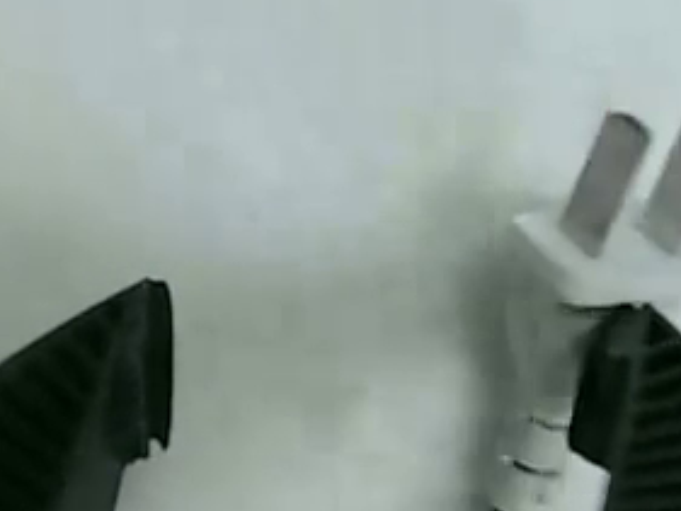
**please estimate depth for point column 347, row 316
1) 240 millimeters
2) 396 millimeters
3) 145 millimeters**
3)

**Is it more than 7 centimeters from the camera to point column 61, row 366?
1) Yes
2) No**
1)

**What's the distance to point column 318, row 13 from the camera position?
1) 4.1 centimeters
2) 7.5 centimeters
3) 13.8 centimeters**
3)

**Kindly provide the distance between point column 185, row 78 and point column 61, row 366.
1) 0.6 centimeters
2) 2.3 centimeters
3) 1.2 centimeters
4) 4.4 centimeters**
4)

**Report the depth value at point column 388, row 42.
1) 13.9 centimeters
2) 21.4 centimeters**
1)

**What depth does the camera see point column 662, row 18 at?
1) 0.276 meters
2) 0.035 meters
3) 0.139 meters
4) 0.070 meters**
3)

